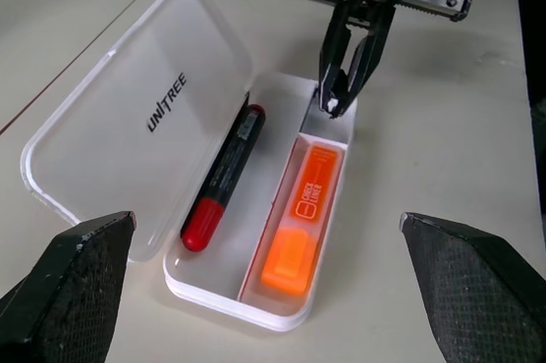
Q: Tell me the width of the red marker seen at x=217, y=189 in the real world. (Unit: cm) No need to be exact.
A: The red marker seen at x=217, y=189 is approximately 2 centimetres in width.
